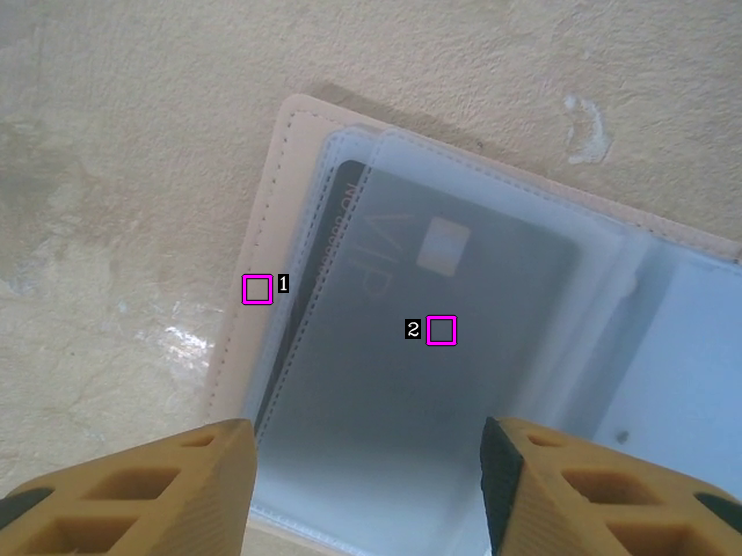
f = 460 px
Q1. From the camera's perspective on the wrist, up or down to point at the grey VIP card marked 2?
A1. up

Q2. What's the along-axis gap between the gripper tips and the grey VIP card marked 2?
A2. 1.7 cm

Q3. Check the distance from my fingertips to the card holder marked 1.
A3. 4.5 cm

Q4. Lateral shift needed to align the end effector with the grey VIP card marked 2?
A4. right by 1.5 cm

